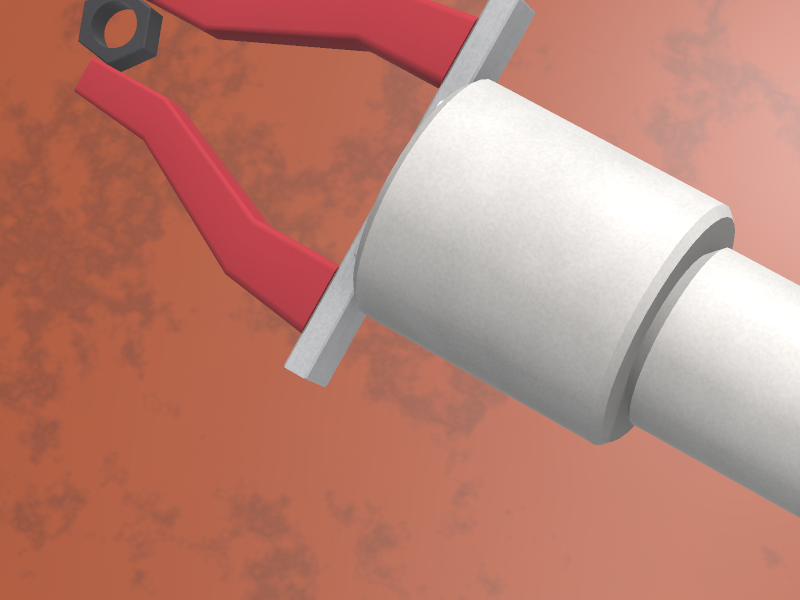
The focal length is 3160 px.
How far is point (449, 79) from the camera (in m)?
0.683
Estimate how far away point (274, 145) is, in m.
2.032
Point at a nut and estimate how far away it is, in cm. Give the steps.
Location: (133, 49)
Edge pixels: (80, 27), (158, 40)
Apparent size = sqrt((158 - 80)^2 + (40 - 27)^2) = 79 px
Real size: about 1.8 cm
Distance = focal length * real size / apparent size = 3160 * 1.8 / 79 = 72.0 cm
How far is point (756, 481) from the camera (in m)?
0.652
